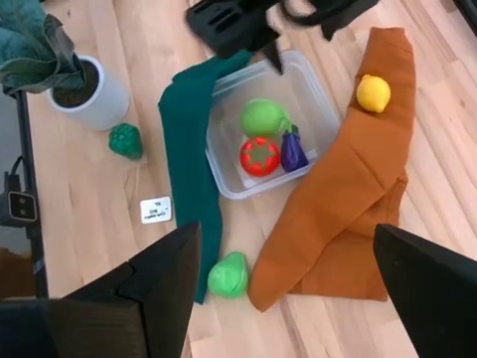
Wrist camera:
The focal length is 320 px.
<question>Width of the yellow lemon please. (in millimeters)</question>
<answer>45 mm.</answer>
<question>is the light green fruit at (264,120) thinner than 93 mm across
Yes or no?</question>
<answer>Yes.</answer>
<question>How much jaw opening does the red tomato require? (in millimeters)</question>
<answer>53 mm.</answer>
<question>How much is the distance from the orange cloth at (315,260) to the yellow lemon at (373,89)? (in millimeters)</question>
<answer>242 mm.</answer>
